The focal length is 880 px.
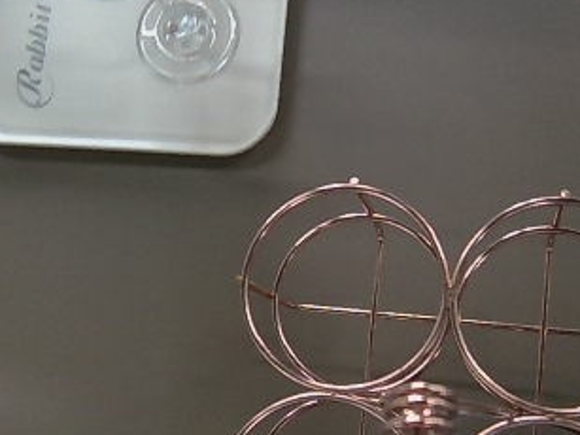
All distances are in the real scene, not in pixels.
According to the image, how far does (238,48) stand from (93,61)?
3.93 inches

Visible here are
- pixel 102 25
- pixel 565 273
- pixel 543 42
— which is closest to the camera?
pixel 565 273

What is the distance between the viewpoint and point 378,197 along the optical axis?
1.775ft

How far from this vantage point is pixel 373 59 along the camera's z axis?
1.841 feet

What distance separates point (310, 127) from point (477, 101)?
0.342ft

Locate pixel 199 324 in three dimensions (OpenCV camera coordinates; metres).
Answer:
(-0.056, 0.067, 0.546)

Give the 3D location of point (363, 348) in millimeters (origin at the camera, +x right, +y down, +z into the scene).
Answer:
(44, 79, 523)

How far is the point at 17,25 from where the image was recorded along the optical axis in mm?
615

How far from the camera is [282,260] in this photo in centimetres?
54.4

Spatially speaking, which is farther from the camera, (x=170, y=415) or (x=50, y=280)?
(x=50, y=280)

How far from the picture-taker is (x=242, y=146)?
563 millimetres

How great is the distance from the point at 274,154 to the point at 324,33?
8.5 centimetres

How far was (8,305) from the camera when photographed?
574mm

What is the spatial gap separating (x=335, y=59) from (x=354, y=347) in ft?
0.602

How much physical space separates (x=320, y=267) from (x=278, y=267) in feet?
0.086

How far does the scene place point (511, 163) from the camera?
1.734 feet

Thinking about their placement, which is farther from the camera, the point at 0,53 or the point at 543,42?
the point at 0,53

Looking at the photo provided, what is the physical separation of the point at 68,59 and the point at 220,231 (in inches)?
6.35

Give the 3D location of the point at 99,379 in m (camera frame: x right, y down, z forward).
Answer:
(-0.120, 0.102, 0.552)

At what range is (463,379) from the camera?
508 millimetres

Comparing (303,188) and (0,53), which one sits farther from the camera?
(0,53)

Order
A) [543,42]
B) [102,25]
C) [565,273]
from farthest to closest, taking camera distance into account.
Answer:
[102,25] → [543,42] → [565,273]

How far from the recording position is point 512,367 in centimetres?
50.3
